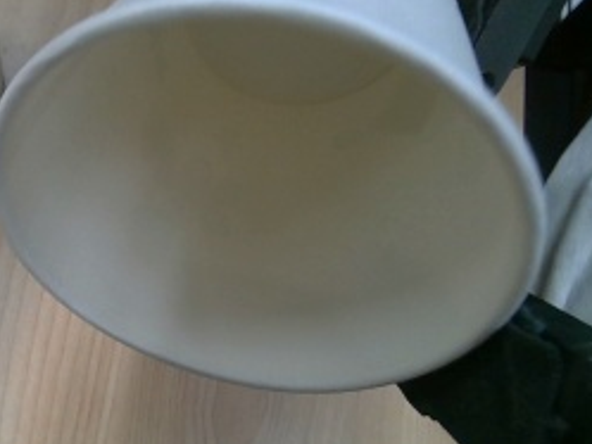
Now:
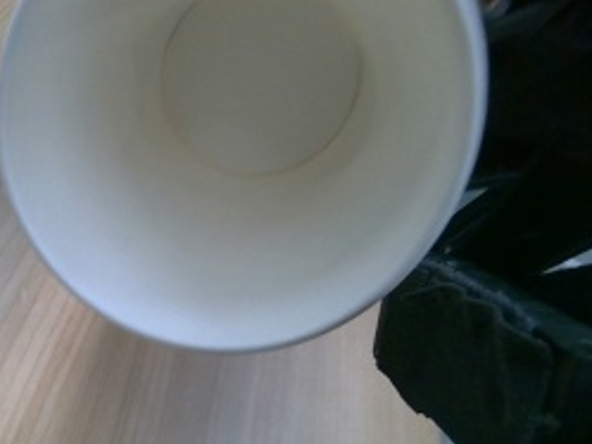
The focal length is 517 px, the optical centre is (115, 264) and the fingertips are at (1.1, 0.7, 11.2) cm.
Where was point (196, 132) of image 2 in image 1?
[229, 66]
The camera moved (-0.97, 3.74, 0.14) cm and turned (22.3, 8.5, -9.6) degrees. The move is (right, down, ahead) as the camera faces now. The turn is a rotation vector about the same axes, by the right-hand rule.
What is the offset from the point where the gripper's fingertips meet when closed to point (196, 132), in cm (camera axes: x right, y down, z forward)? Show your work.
Same point in image 1: (229, 66)
Lens distortion: small
With the camera's turn undone = (229, 66) rotated by (-22.3, -8.5, 9.6) degrees = (158, 291)
Parallax in y = 291 - 132 = 159 px
Pixels from centre = 291 - 264 = 27 px
Depth = (focal length · move down - pixels from centre · move ahead) / parallax = (517 · 3.74 - 27 · 0.14) / 159 = (1933.58 - 3.78) / 159 = 1929.8 / 159 = 12.1 cm
Right of the camera = (x - centre x) · depth / focal length = (196 - 115) · 12.1 / 517 = 1.9 cm
Down from the camera = (y - centre y) · depth / focal length = (132 - 264) · 12.1 / 517 = -3.1 cm
From the fingertips = (right, down, depth) - fingertips = (1.9, -3.1, 12.1) - (1.1, 0.7, 11.2) = (0.8, -3.8, 0.9) cm
Between the fingers? no
